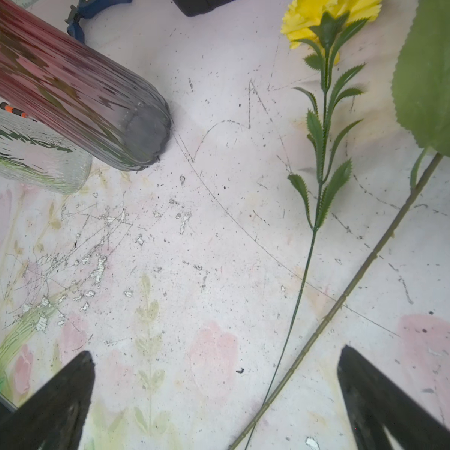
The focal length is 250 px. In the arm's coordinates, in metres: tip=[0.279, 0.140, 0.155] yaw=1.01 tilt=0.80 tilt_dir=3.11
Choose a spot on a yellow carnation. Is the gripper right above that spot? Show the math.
Yellow carnation: at (330, 15)
Spot straight below the gripper: (290, 315)
Gap right in the image: about 0.052 m
Gap up in the image: about 0.212 m
Image right, in the arm's axes = (cos(yaw), sin(yaw)) = (cos(1.01), sin(1.01)) = (0.532, 0.847)
Image up, in the arm's axes = (-sin(yaw), cos(yaw)) = (-0.847, 0.532)
Move = gap right * image right + gap up * image up = 0.052 * (0.532, 0.847) + 0.212 * (-0.847, 0.532) = (-0.152, 0.157) m
New position = tip + move = (0.279, 0.140) + (-0.152, 0.157) = (0.127, 0.297) m
Distance to move = sqrt((-0.152)^2 + 0.157^2) = 0.219 m
Lined up (within 0.02 m)? 0.219 >= 0.02, so no
